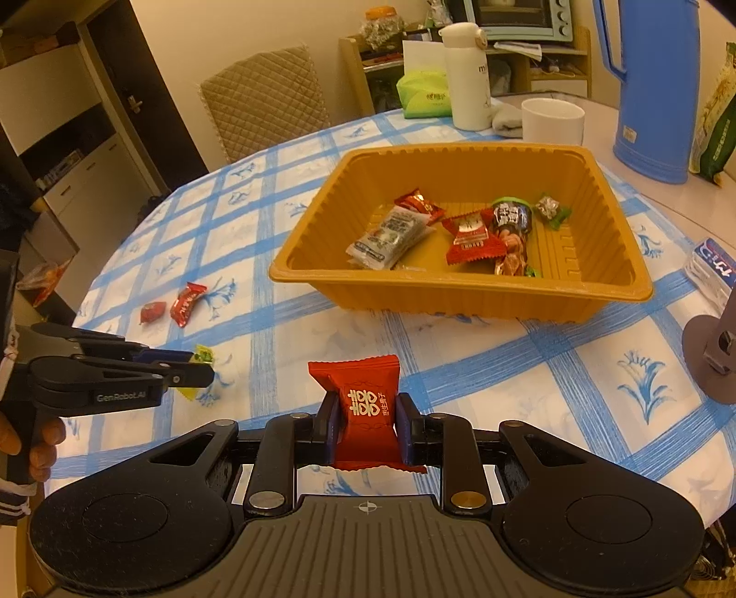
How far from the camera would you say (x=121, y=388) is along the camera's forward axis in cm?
15.0

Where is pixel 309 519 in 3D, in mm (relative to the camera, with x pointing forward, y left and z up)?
(52, 10, -35)

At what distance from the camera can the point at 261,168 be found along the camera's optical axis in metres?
0.58

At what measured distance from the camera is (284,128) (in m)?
1.12

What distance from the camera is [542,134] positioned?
0.33 m

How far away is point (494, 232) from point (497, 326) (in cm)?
9.5

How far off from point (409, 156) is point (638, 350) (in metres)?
0.30

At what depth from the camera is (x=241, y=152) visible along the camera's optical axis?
1144 mm

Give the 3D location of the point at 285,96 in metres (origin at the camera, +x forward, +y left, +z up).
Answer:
(1.044, 0.299, 0.807)

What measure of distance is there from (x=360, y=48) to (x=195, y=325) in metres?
1.17

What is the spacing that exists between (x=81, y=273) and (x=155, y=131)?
1.56m

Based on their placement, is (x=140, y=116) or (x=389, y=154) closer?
(x=389, y=154)

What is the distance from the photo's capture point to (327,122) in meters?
1.13

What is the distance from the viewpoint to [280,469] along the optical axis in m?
0.07

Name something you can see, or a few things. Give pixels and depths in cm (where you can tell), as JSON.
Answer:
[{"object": "white flask", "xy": [469, 76], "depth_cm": 41.9}, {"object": "blue jug", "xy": [655, 88]}, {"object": "tray", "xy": [460, 295]}, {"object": "red pillow-shaped candy packet", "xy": [364, 410], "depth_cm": 12.7}, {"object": "white mug", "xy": [552, 121], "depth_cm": 30.9}, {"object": "green tissue pack", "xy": [423, 94], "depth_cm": 53.0}]

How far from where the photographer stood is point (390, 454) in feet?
0.39

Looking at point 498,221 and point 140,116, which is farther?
point 140,116

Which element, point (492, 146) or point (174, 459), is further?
point (492, 146)
